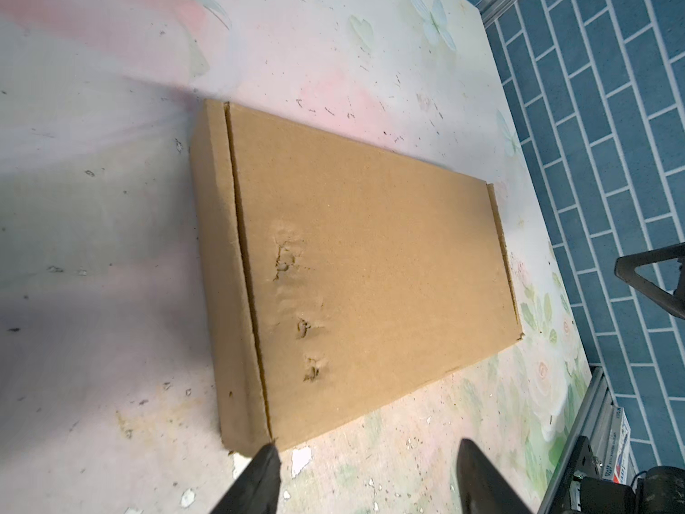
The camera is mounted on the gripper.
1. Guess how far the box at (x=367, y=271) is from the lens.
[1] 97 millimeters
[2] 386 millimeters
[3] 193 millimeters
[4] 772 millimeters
[3] 193 millimeters
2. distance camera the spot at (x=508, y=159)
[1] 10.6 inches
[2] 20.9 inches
[2] 20.9 inches
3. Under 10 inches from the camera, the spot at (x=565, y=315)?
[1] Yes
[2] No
[2] No
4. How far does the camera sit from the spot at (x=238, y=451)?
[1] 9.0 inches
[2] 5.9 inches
[2] 5.9 inches
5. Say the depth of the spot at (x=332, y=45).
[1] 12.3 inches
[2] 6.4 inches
[1] 12.3 inches
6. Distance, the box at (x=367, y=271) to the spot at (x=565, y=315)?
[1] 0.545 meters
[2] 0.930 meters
[1] 0.545 meters
